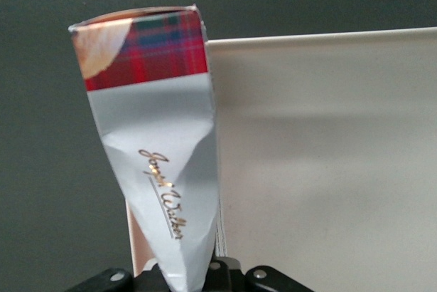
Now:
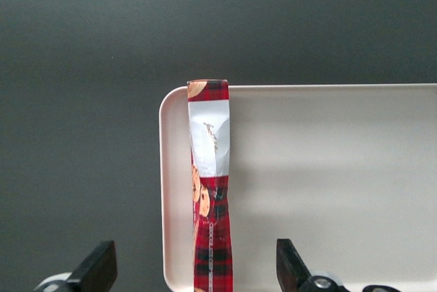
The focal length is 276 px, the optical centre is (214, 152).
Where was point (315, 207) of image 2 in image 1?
[386, 231]
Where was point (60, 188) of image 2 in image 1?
out of view
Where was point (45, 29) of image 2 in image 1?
out of view
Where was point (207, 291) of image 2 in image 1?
out of view
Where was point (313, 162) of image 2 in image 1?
[383, 159]
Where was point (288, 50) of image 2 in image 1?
out of view
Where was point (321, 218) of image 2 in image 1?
[394, 247]
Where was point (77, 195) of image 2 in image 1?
[13, 222]
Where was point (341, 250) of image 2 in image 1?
out of view
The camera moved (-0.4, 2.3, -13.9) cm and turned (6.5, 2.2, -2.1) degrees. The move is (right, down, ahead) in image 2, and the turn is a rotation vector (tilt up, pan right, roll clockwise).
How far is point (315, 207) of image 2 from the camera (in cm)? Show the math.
Same point in image 1: (386, 231)
Lens distortion: small
Corrected for the turn = (386, 231) rotated by (-6.5, -2.2, 2.1) degrees = (375, 270)
Disparity in y = 270 - 207 = 63 px
Pixels from centre = 270 - 152 = 118 px
Depth = (focal length · move down - pixels from centre · move ahead) / disparity = (276 · 2.3 - 118 · (-13.9)) / 63 = (634.8 - (-1640.2)) / 63 = 2275 / 63 = 36.1 cm
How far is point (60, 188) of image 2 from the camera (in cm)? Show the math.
Same point in image 1: out of view, so can't triangulate
Estimated depth ≈ 35.7 cm
